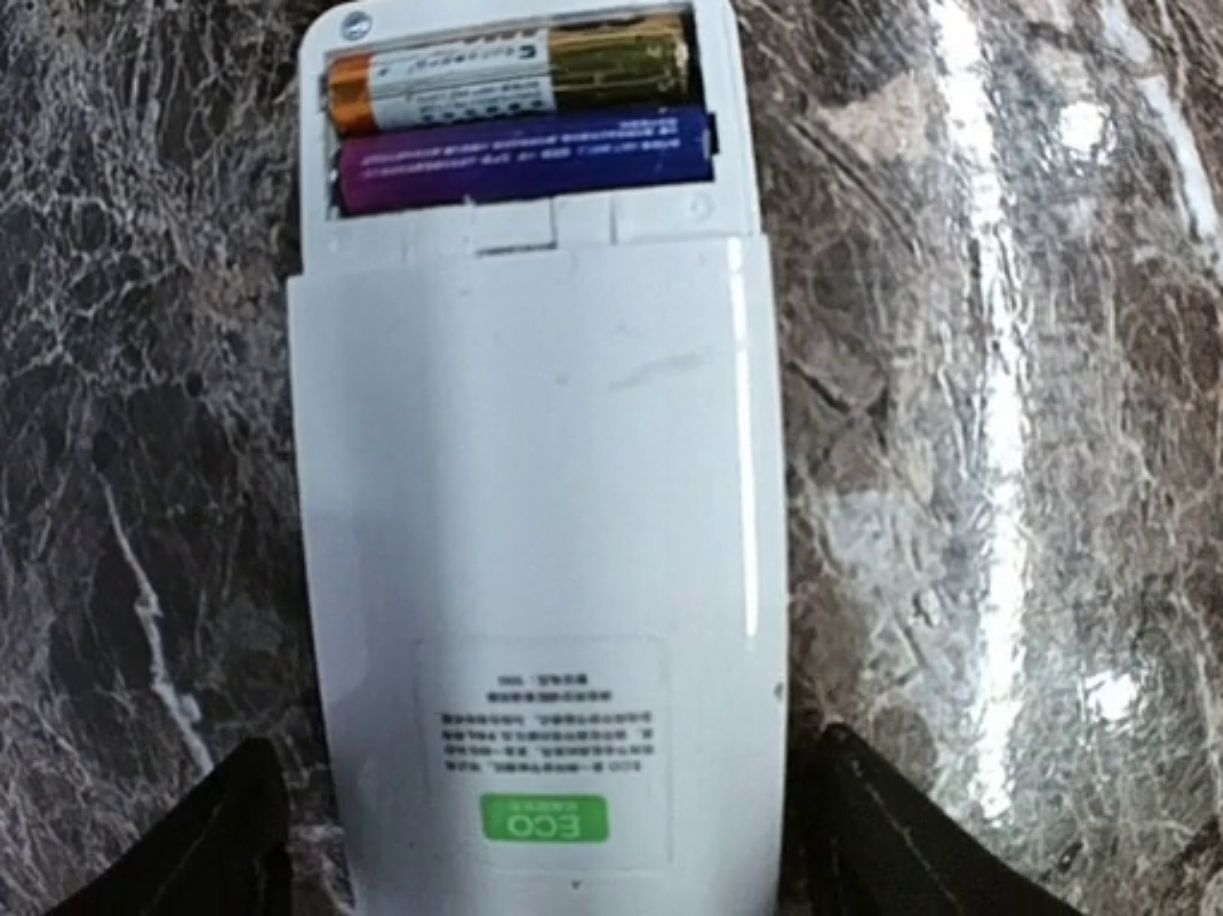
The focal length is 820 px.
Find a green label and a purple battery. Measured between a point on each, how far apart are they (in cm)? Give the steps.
Green label: at (514, 818), depth ≈ 8.4 cm
Purple battery: at (531, 159), depth ≈ 8.9 cm
Difference in the image plane ≈ 7.5 cm
Depth difference = 8.9 − 8.4 = 0.5 cm
Distance = √(difference in the image plane² + depth difference²) = √(7.5² + 0.5²) = 7.5 cm
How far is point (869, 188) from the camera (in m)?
0.10
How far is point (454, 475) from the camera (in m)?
0.09
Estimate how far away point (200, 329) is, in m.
0.11
